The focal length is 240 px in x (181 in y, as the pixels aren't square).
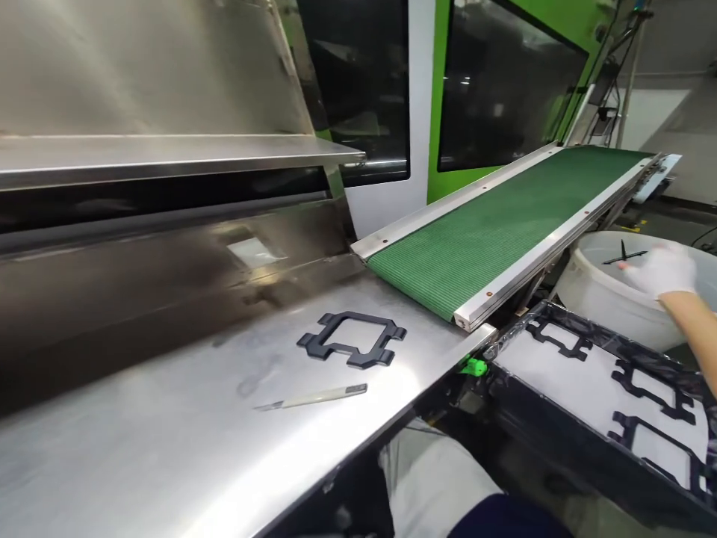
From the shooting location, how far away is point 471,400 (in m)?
0.998

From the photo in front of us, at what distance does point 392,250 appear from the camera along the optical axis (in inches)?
25.73

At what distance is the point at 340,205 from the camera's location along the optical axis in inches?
28.84

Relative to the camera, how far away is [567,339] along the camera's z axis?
0.602m

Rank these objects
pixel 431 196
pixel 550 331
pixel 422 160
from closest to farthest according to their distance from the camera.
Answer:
pixel 550 331 → pixel 422 160 → pixel 431 196

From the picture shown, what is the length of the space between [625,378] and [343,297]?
83.4cm

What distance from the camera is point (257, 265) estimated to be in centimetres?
76.5

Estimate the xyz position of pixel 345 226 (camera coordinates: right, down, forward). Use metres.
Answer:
(-0.034, -0.166, 0.791)

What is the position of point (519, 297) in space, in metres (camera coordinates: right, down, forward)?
(0.529, 0.134, 0.710)

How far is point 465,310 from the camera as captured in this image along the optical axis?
42.9 centimetres

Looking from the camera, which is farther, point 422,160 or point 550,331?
point 422,160

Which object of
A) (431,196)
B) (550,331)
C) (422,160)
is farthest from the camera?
(431,196)

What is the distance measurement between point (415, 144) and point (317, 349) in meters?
0.783

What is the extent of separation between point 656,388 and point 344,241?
1.065 meters

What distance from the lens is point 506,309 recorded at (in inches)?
30.62

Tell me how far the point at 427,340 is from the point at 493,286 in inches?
8.15

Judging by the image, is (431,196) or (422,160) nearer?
(422,160)

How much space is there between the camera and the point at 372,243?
27.01 inches

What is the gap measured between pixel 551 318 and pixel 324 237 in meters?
0.829

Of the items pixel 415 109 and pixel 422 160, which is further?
pixel 422 160

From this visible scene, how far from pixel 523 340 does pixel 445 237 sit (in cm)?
48.3

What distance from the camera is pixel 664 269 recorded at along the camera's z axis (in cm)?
28.2

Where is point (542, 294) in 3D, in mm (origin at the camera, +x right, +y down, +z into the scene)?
(1371, 268, 1542)
